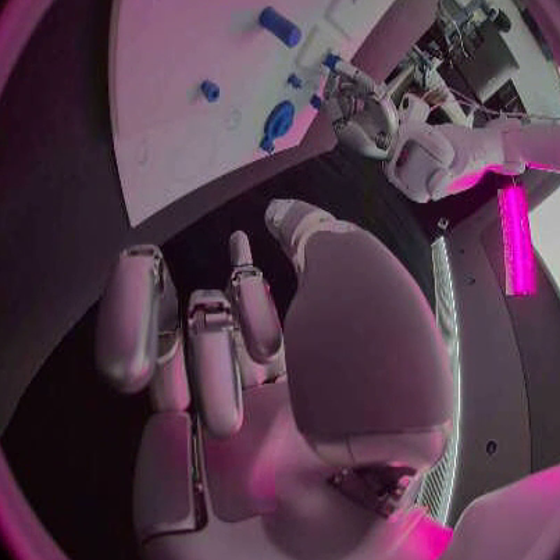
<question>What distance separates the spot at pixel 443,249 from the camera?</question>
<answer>The depth is 210 cm.</answer>
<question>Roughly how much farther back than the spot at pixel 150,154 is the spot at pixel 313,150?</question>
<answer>Something like 44 cm.</answer>
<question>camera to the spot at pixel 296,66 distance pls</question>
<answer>I'd say 19 cm.</answer>
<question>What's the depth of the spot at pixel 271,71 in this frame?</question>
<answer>17 cm from the camera.</answer>
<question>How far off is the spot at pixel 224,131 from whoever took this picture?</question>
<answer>I'd say 20 cm.</answer>
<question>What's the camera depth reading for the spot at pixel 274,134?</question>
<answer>Roughly 27 cm.</answer>
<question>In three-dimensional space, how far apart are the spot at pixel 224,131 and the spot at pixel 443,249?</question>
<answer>About 311 cm, straight-line.</answer>
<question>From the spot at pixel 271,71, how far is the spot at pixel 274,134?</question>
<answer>It comes to 10 cm.</answer>
